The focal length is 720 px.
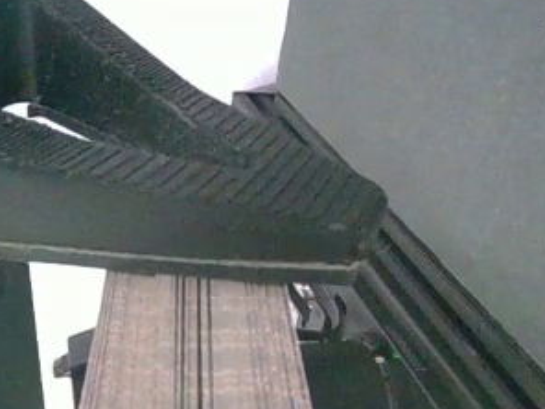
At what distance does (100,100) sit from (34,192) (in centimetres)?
3.4

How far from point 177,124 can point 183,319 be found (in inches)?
1.18

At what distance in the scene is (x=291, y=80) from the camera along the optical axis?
0.50 meters

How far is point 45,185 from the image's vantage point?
7.2cm

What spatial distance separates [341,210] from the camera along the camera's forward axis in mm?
80

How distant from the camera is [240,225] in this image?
0.07m

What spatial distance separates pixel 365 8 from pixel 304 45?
8.3cm

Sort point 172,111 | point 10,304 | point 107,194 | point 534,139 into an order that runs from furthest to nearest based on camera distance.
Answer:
1. point 534,139
2. point 10,304
3. point 172,111
4. point 107,194

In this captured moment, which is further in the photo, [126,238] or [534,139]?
[534,139]

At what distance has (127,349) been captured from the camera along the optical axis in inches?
2.72

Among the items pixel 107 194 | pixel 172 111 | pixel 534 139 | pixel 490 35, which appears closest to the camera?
pixel 107 194

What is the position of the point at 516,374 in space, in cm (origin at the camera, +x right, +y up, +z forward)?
(9.4, -6.6, 28.4)

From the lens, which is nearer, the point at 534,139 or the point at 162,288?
the point at 162,288

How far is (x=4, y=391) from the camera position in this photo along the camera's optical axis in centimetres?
13.9

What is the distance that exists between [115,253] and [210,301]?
0.038ft

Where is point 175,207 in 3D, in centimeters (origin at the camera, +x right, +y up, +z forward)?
(-1.0, 0.0, 7.4)

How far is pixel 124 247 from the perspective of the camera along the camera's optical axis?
0.248 ft

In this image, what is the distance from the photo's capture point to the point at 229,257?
0.08m

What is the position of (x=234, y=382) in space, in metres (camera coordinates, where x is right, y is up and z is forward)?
(-0.004, -0.017, 0.066)

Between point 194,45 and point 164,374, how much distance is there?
51.9cm

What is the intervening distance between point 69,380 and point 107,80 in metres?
0.23

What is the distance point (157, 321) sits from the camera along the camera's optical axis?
2.86 inches
